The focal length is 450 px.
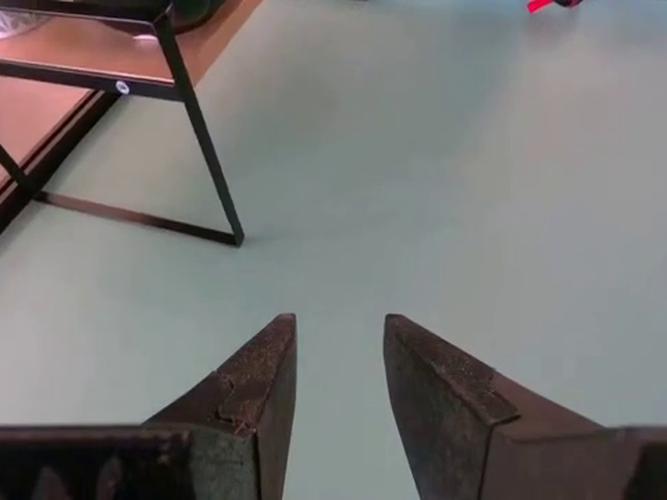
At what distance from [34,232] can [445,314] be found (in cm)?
33.2

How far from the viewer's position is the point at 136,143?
417mm

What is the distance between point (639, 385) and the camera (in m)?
0.27

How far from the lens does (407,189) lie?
37.0 cm

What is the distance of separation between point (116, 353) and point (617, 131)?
0.44 meters

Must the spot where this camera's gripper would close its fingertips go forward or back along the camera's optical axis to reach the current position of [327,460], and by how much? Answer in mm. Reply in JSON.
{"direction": "forward", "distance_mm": 139}

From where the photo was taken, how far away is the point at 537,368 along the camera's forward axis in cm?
27.9

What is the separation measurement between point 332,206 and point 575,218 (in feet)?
0.59

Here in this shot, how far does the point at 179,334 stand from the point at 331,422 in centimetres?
11.7

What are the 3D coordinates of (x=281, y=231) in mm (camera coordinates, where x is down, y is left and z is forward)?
(-14, 41, 348)

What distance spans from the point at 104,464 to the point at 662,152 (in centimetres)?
46.2

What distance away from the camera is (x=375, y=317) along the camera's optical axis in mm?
302

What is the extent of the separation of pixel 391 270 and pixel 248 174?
6.04 inches

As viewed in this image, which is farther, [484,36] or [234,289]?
[484,36]

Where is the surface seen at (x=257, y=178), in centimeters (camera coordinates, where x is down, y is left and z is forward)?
(-6.1, 6.6, 38.4)

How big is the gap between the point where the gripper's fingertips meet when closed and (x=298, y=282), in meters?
0.21

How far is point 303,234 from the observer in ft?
1.13

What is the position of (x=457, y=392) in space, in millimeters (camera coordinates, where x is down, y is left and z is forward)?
(21, -19, 69)

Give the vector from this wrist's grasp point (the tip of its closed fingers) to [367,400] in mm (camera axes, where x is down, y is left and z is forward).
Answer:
(69, -18, 159)

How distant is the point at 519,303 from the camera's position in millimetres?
305

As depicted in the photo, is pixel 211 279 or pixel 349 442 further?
pixel 211 279

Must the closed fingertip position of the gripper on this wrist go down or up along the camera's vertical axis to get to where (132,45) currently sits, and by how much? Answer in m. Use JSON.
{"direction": "up", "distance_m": 0.134}

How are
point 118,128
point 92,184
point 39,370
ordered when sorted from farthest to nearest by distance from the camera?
point 118,128 > point 92,184 > point 39,370

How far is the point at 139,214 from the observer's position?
0.36 m

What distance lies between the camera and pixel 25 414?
26.7cm

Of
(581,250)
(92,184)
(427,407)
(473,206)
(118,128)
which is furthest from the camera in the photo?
(118,128)

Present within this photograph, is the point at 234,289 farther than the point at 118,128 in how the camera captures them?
No
